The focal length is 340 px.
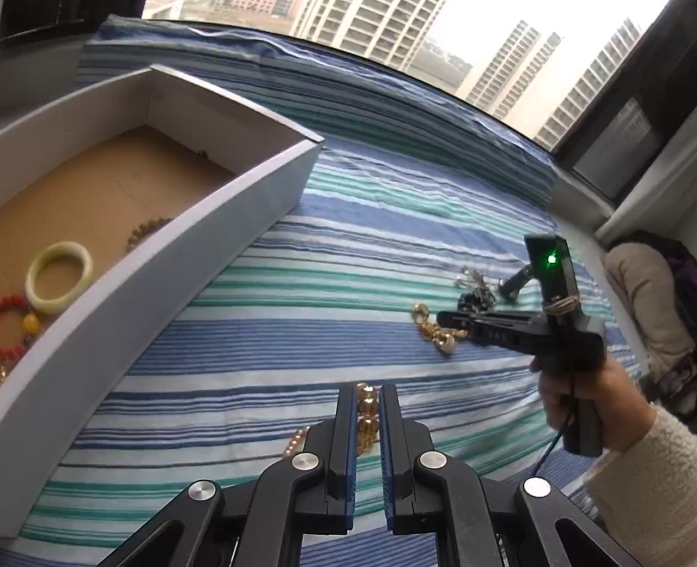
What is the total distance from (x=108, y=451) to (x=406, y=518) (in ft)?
0.789

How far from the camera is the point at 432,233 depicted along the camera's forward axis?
1.715 feet

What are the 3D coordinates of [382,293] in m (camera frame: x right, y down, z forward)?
(0.040, 0.012, 0.394)

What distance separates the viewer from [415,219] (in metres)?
0.527

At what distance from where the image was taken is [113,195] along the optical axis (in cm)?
32.2

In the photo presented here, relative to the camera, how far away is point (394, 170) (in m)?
0.607

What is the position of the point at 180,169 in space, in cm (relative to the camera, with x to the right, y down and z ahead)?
(-22.3, -15.3, 39.0)

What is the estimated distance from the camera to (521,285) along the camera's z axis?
0.483 metres

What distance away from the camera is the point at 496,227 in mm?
647

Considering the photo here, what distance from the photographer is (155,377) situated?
0.234 metres

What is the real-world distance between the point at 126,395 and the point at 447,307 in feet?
1.236

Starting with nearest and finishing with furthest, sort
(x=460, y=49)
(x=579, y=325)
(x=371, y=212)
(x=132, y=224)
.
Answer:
(x=579, y=325) → (x=132, y=224) → (x=371, y=212) → (x=460, y=49)

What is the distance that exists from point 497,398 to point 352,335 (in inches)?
7.70

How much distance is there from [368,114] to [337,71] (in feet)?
0.363

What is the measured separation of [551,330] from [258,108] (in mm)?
394

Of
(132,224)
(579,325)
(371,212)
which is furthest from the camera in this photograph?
(371,212)

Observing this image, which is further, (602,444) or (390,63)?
(390,63)

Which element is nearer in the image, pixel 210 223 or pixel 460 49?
pixel 210 223

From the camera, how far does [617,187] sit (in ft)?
3.853

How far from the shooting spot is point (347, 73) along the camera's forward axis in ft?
1.817

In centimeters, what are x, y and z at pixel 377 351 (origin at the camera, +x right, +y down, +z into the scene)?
(2.9, 6.9, 33.9)

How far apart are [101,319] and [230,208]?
0.136m

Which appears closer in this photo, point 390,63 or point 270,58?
point 270,58
